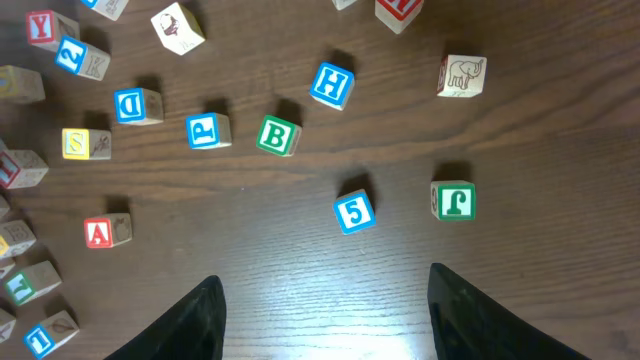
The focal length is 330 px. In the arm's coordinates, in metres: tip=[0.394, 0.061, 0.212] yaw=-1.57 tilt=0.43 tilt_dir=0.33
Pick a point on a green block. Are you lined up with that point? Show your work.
Green block: pixel (452, 193)
Where the gripper would land: (349, 213)
Offset right in the picture ≈ 0.086 m
Offset up in the picture ≈ 0.019 m
Picture right, in the arm's axes = (cos(yaw), sin(yaw)) = (cos(-1.57), sin(-1.57)) = (0.001, -1.000)
Picture up, in the arm's axes = (-sin(yaw), cos(yaw)) = (1.000, 0.001)
Move = offset right × picture right + offset up × picture up = 0.086 × (0.001, -1.000) + 0.019 × (1.000, 0.001) = (0.019, -0.086) m
Goal = tip + move = (0.394, 0.061) + (0.019, -0.086) = (0.413, -0.025) m
Distance to move = √(0.019² + (-0.086)²) = 0.088 m
Lined up (within 0.02 m)? 0.088 ≥ 0.02, so no
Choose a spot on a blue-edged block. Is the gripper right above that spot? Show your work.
Blue-edged block: pixel (352, 205)
Where the gripper would land: (349, 213)
Offset right in the picture ≈ 0.002 m
Offset up in the picture ≈ 0.007 m
Picture right, in the arm's axes = (cos(yaw), sin(yaw)) = (cos(-1.57), sin(-1.57)) = (0.001, -1.000)
Picture up, in the arm's axes = (-sin(yaw), cos(yaw)) = (1.000, 0.001)
Move = offset right × picture right + offset up × picture up = 0.002 × (0.001, -1.000) + 0.007 × (1.000, 0.001) = (0.007, -0.002) m
Goal = tip + move = (0.394, 0.061) + (0.007, -0.002) = (0.401, 0.059) m
Distance to move = √(0.007² + (-0.002)²) = 0.007 m
Lined up (within 0.02 m)? 0.007 < 0.02, so yes
